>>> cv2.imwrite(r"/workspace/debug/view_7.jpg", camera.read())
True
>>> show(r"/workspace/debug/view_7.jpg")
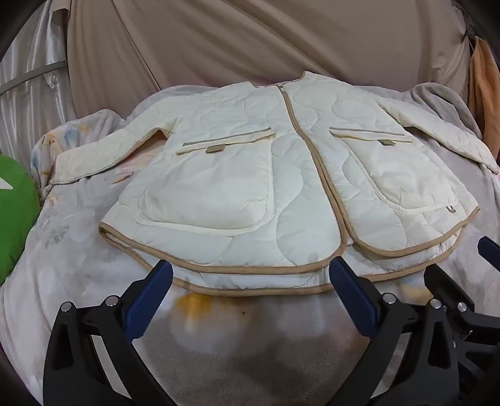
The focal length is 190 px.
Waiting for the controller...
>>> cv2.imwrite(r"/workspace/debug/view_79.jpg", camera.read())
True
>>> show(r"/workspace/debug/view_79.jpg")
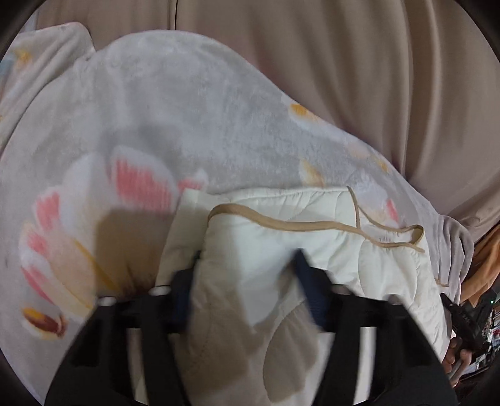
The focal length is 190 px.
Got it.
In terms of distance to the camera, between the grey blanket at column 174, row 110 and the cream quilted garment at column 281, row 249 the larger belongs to the grey blanket.
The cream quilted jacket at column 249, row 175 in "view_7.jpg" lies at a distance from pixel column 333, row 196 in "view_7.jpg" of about 8cm.
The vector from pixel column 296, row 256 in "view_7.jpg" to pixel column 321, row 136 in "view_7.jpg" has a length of 21cm.
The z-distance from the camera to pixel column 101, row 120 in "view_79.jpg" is 14cm.
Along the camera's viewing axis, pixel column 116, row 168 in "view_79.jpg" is 14cm out.
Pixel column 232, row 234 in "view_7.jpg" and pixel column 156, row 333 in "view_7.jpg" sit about 10cm from each other.
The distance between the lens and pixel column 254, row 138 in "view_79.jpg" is 22cm.
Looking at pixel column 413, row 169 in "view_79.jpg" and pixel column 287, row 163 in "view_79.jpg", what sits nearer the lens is pixel column 287, row 163 in "view_79.jpg".
